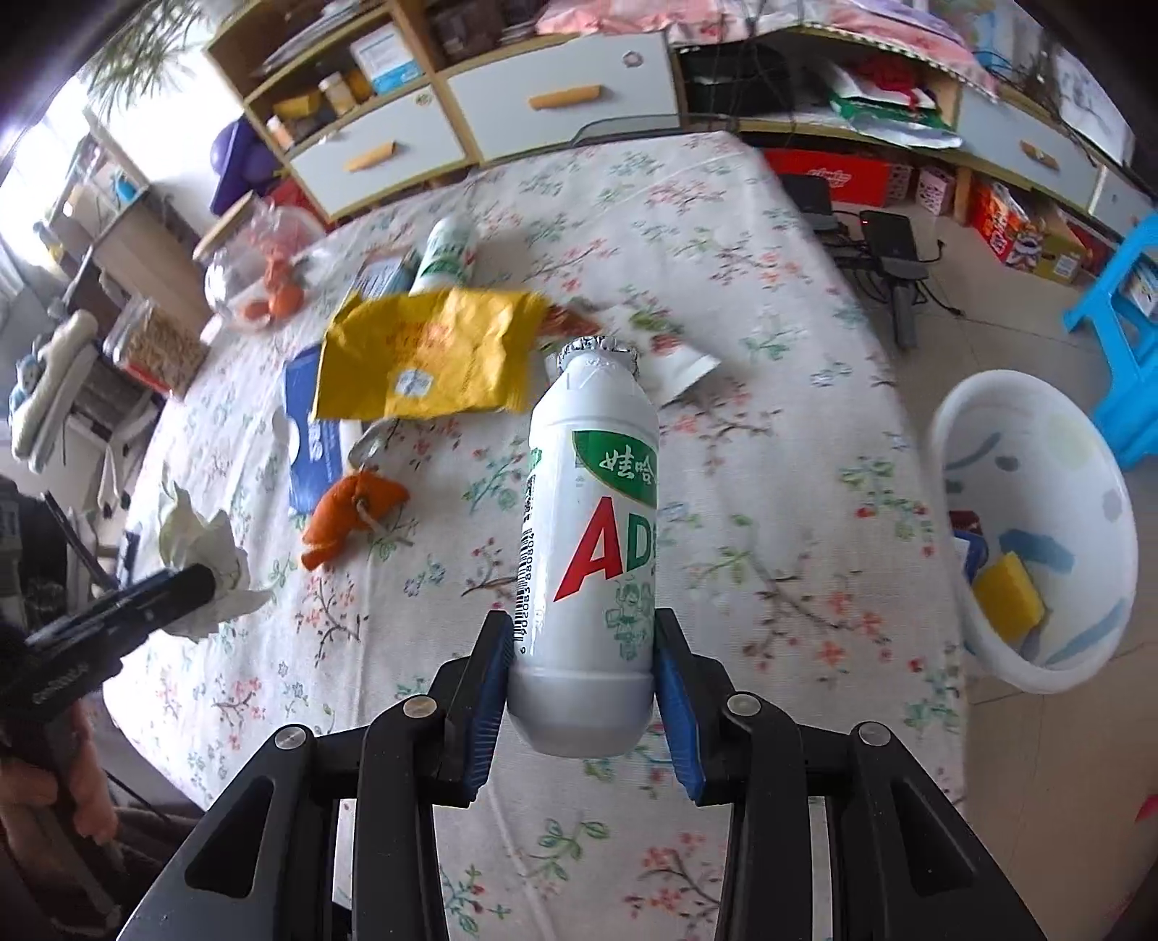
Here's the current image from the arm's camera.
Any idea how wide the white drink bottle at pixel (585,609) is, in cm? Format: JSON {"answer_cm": 3.3}
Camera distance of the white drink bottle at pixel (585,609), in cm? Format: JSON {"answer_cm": 9.6}
